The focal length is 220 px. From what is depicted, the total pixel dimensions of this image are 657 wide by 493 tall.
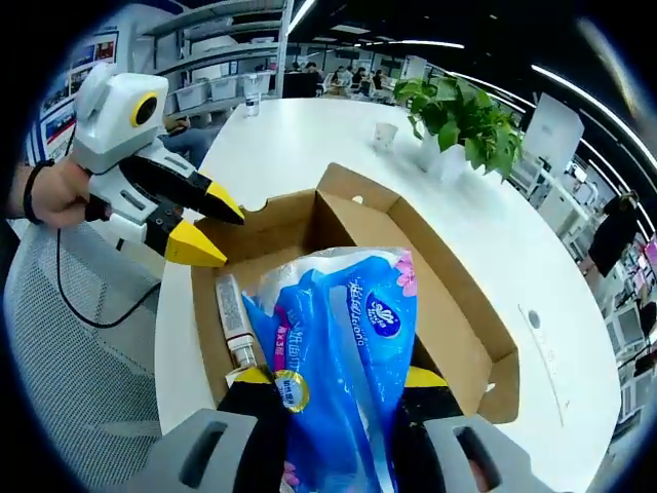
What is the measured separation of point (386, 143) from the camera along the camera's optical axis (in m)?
0.577

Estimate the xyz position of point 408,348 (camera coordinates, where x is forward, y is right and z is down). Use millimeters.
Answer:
(76, 26, 32)

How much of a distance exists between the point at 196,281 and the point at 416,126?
72.6 cm

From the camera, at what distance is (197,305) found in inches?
5.94

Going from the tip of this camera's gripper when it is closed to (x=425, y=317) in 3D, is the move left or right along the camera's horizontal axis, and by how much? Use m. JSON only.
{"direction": "right", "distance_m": 0.068}

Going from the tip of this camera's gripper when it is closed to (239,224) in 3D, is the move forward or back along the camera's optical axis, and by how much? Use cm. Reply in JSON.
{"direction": "forward", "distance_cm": 7.0}

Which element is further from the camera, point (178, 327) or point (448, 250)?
point (448, 250)

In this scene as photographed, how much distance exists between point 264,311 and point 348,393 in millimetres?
50

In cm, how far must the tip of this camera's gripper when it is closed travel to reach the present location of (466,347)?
14.8

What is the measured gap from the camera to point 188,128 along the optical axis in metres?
1.194

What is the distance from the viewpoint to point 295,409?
0.065m

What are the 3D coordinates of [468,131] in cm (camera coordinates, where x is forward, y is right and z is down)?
(36.9, 30.1, -30.6)

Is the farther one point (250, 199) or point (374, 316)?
point (250, 199)

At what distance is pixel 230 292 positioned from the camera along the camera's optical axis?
0.719 feet

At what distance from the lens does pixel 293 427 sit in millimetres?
63

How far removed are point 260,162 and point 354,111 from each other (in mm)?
829

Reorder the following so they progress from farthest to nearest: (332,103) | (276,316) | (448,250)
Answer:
(332,103) > (448,250) > (276,316)

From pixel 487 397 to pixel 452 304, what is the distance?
0.135 meters

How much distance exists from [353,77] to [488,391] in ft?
18.897

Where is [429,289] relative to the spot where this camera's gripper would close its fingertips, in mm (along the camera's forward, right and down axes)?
(115, 97, -25)

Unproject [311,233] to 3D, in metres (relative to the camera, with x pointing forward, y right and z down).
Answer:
(0.298, -0.038, -0.042)

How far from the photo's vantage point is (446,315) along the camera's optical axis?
219 mm

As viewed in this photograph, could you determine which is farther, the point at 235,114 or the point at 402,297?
the point at 235,114

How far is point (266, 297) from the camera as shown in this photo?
3.63 inches

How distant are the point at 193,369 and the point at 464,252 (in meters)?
0.459

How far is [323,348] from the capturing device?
0.072 meters

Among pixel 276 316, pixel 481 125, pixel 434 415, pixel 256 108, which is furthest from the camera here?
pixel 256 108
